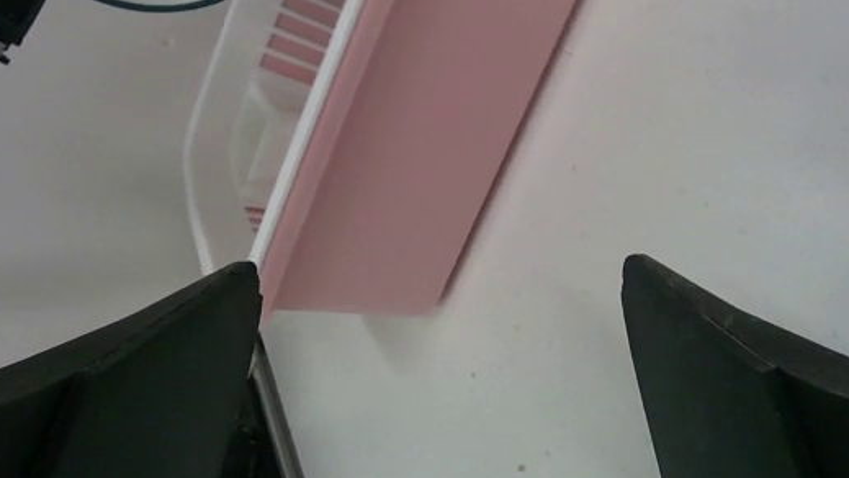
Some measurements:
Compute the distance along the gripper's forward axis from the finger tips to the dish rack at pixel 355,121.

Close to 0.174m.

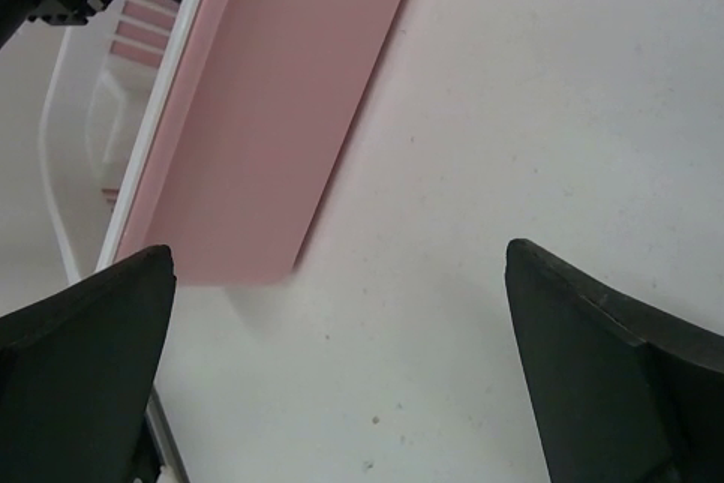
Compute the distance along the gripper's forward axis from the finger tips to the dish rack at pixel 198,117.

Close to 0.163m.

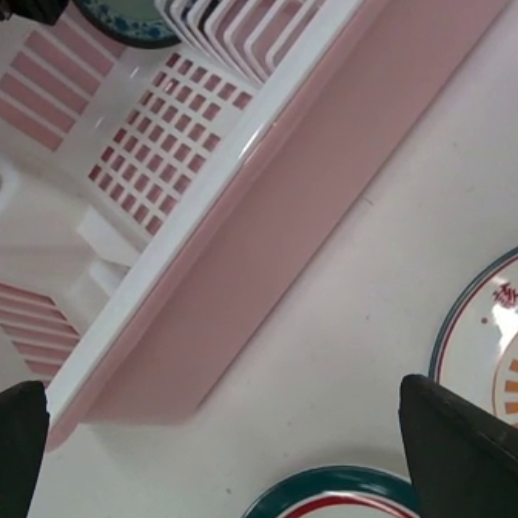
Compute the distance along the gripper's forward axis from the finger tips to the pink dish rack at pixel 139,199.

Close to 0.309m.

